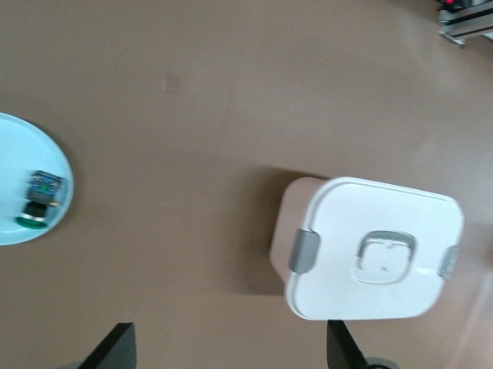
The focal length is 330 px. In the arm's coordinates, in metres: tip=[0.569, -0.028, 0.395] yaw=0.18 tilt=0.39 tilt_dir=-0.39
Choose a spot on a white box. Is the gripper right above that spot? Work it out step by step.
White box: at (372, 251)
Spot straight below the gripper: (166, 176)
Offset right in the picture ~ 0.297 m
Offset up in the picture ~ -0.121 m
Picture right, in the arm's axes = (cos(yaw), sin(yaw)) = (cos(0.18), sin(0.18)) = (0.984, 0.179)
Picture up, in the arm's axes = (-sin(yaw), cos(yaw)) = (-0.179, 0.984)
Move = offset right * picture right + offset up * picture up = 0.297 * (0.984, 0.179) + (-0.121) * (-0.179, 0.984) = (0.314, -0.066) m
New position = tip + move = (0.569, -0.028) + (0.314, -0.066) = (0.883, -0.094) m
Distance to move = sqrt(0.314**2 + (-0.066)**2) = 0.321 m
Lined up (within 0.02 m)? 0.321 >= 0.02, so no
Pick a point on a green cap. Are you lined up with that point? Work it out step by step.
Green cap: at (31, 223)
Spot straight below the gripper: (166, 176)
Offset right in the picture ~ -0.194 m
Offset up in the picture ~ -0.042 m
Picture right, in the arm's axes = (cos(yaw), sin(yaw)) = (cos(0.18), sin(0.18)) = (0.984, 0.179)
Picture up, in the arm's axes = (-sin(yaw), cos(yaw)) = (-0.179, 0.984)
Move = offset right * picture right + offset up * picture up = -0.194 * (0.984, 0.179) + (-0.042) * (-0.179, 0.984) = (-0.183, -0.076) m
New position = tip + move = (0.569, -0.028) + (-0.183, -0.076) = (0.386, -0.104) m
Distance to move = sqrt((-0.183)**2 + (-0.076)**2) = 0.198 m
Lined up (within 0.02 m)? 0.198 >= 0.02, so no
